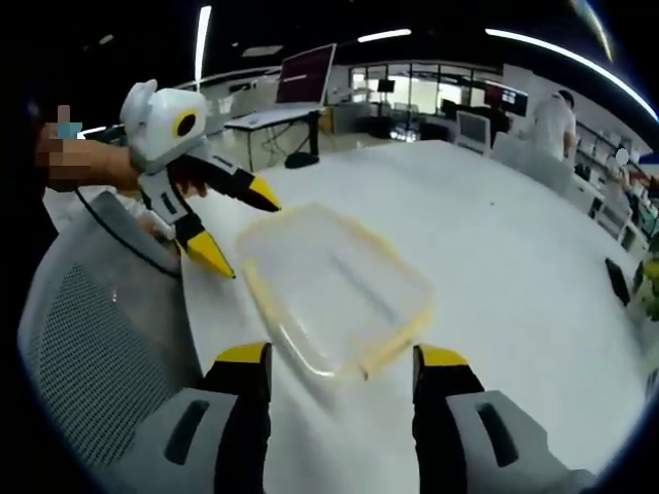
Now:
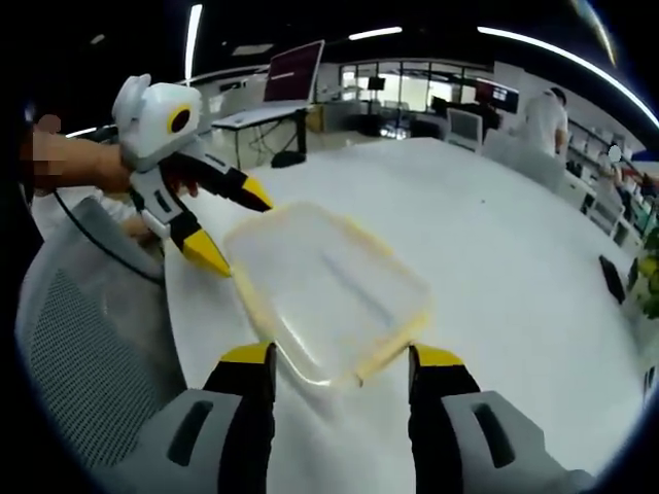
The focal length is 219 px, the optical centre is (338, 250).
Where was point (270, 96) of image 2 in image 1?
[282, 98]
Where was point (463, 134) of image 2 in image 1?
[472, 136]
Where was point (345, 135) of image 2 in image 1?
[356, 137]
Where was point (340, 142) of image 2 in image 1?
[351, 144]
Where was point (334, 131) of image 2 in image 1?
[344, 133]
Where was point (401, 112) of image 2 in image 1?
[410, 115]
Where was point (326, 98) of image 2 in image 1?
[337, 100]
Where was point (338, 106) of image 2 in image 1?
[348, 108]
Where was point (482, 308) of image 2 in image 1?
[486, 307]
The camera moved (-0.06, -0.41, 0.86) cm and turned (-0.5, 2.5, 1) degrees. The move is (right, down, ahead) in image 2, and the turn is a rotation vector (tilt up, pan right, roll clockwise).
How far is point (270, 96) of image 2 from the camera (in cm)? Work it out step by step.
Match in image 1: (282, 98)
Lens distortion: too large to triangulate
Depth by eye ≈ 67.4 cm
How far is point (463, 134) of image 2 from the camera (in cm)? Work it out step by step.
Match in image 1: (472, 136)
Lens distortion: too large to triangulate
Depth by eye ≈ 176.7 cm
